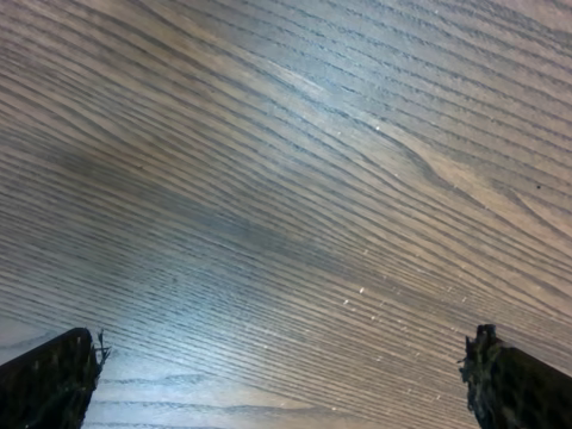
Using depth, how far is the point at x=271, y=391 from the point at x=227, y=240? (in centimetres) -> 9.8cm
Distance from the point at x=495, y=60 to the point at x=2, y=44? (in centimetres) -> 22.1cm
Straight-line distance, the point at x=402, y=51 to the point at x=223, y=113? (in centimetres) -> 8.9cm
The point at x=446, y=56 — depth? (in centimetres) -> 18.6cm
What depth does the camera see the point at x=402, y=51 at? (in centimetres) -> 18.2cm
Identify the one closer to the camera: the point at x=223, y=113 or the point at x=271, y=391. -> the point at x=223, y=113
